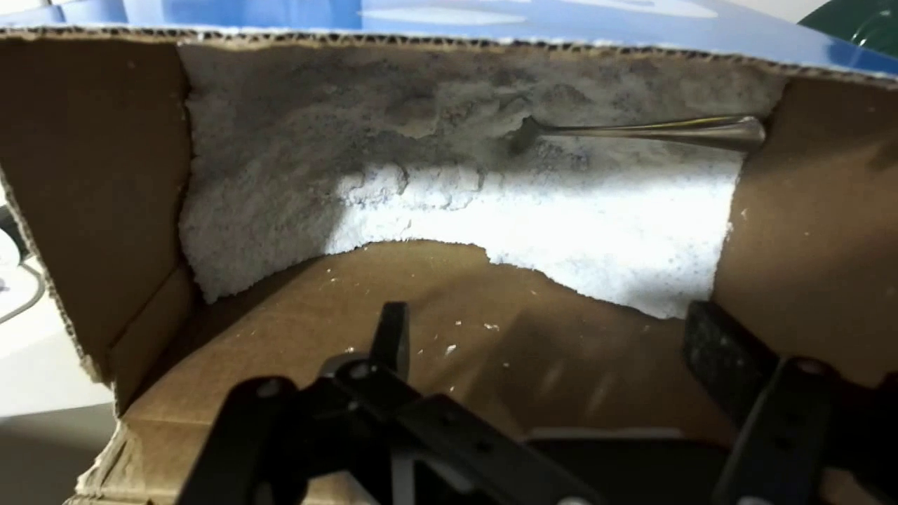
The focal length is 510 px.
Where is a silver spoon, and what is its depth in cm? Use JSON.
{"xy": [660, 132], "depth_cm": 27.3}
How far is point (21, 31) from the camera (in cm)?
13.4
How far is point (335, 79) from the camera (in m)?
0.291
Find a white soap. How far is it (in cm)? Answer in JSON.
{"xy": [449, 190], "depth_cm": 33.2}
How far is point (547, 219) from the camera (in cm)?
32.4
